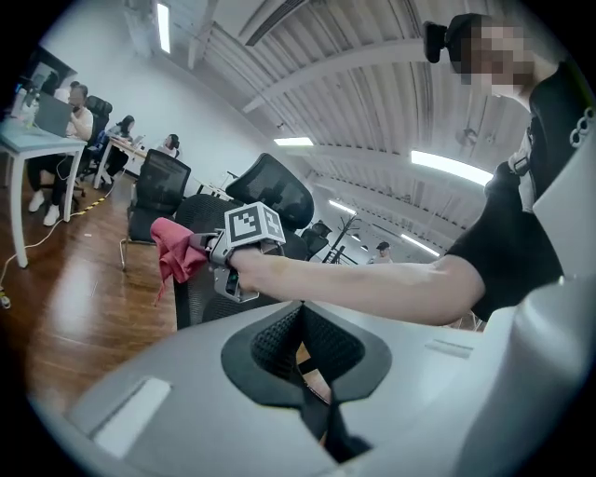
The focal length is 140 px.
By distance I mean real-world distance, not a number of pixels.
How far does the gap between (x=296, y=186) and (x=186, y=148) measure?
3458 mm

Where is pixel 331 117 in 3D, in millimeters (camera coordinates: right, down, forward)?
(547, -2053, 2016)

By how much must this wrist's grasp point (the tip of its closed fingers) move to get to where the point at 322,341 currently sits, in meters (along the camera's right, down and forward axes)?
(0.007, 0.019, -0.029)

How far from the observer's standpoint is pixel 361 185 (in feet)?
11.862

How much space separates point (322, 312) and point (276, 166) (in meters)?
0.403

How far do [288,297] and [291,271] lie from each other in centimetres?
3.8

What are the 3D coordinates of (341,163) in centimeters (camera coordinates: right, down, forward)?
(102.6, -176.8, 319.2)

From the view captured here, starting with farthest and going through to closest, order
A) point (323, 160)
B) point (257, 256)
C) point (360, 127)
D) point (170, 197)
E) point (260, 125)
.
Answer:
point (323, 160) > point (260, 125) > point (360, 127) > point (170, 197) > point (257, 256)

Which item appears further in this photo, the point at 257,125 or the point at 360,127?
the point at 257,125

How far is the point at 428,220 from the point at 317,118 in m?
3.163

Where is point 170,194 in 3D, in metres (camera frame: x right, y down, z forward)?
(-1.246, -0.391, 1.047)

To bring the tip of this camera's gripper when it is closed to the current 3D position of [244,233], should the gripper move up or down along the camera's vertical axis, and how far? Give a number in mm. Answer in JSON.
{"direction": "up", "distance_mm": 55}

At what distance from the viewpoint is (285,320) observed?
0.086 m

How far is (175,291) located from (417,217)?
3.827 metres

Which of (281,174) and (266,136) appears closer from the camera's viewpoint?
(281,174)

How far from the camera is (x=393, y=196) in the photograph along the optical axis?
303.0 centimetres

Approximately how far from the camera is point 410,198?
2632 millimetres

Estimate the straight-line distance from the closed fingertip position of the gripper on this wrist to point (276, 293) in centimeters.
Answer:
10.3

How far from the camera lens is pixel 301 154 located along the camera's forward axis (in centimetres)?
348.7

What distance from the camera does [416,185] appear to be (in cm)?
213.3

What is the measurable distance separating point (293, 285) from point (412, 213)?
3.656 m

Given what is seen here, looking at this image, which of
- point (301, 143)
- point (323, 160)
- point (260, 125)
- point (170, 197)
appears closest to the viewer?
point (170, 197)

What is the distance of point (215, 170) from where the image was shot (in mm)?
2866

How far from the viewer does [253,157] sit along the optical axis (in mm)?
3351

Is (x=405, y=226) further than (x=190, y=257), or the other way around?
(x=405, y=226)

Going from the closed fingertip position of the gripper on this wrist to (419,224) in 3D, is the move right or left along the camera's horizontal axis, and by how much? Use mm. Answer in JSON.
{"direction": "right", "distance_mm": 2687}

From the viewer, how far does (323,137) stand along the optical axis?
270.3 centimetres
